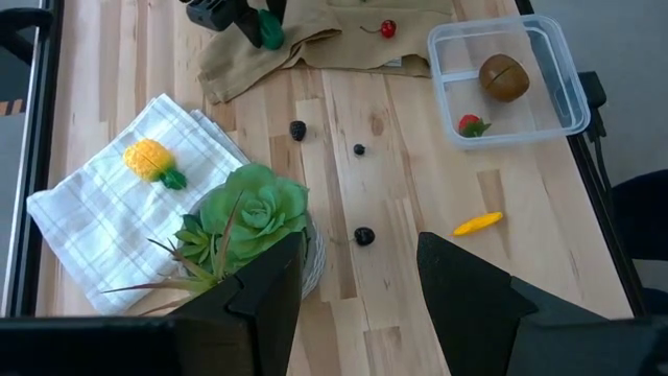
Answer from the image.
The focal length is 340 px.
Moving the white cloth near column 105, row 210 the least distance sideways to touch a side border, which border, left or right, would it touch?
Left.
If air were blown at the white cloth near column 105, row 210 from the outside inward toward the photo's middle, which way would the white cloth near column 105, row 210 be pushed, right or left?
Right.
